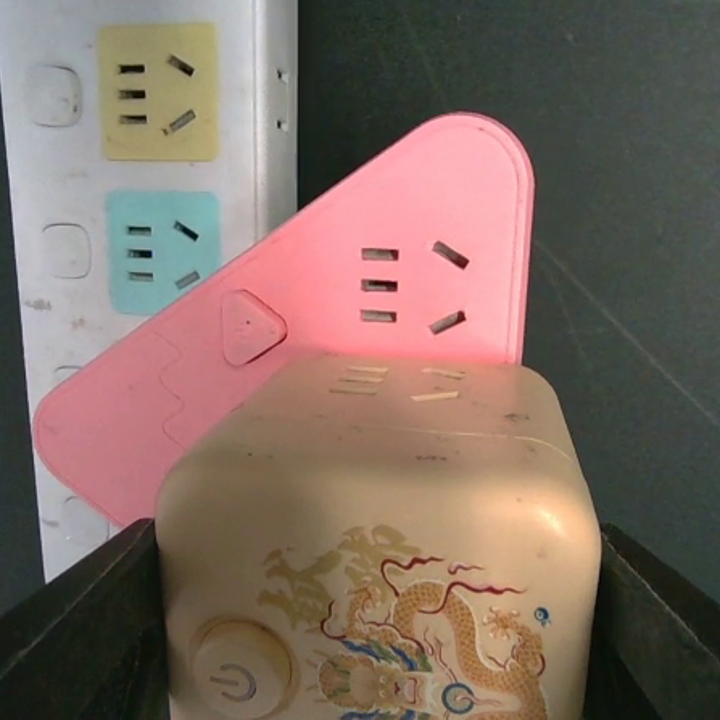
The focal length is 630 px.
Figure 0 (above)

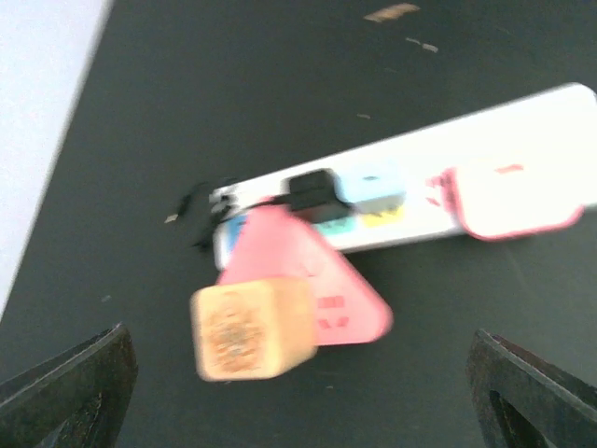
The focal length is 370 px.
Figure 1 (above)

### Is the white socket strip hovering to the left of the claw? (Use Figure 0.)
Yep

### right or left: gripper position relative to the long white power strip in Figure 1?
Left

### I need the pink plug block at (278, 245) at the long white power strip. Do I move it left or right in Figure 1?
Right

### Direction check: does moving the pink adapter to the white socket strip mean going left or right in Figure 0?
Left

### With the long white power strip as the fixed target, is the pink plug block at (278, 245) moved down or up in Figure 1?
Up

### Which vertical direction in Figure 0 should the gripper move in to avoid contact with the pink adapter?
Down

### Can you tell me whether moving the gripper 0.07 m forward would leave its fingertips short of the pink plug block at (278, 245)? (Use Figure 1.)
Yep

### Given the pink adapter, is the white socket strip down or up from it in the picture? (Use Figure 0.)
Up

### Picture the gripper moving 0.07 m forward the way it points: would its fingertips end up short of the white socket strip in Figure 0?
Yep

